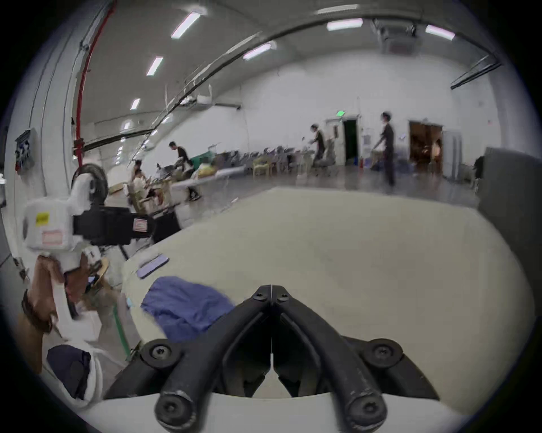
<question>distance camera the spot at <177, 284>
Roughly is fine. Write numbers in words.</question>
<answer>forty-two centimetres</answer>
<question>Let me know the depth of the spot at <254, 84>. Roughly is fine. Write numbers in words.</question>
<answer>six hundred fifty-six centimetres</answer>
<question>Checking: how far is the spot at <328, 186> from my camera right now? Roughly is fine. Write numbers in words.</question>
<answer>three hundred fifty-nine centimetres</answer>
